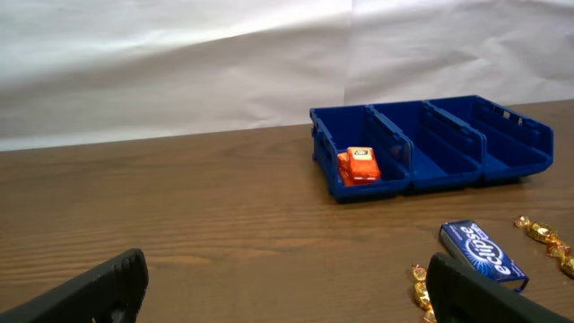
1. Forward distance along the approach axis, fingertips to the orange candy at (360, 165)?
Approx. 11.1 inches
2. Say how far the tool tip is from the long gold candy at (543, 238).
Approx. 14.4 inches
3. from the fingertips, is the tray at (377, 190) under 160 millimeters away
No
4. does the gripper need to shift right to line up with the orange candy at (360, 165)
Yes
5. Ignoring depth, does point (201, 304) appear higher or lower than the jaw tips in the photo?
Lower
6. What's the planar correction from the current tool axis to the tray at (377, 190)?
Right: 4.3 inches and down: 5.0 inches
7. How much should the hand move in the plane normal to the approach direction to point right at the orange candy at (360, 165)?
Right: 3.4 inches and down: 4.1 inches
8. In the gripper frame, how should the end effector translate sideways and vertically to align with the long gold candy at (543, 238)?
Right: 10.9 inches and down: 5.6 inches
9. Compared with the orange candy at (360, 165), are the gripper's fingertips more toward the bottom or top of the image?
Bottom
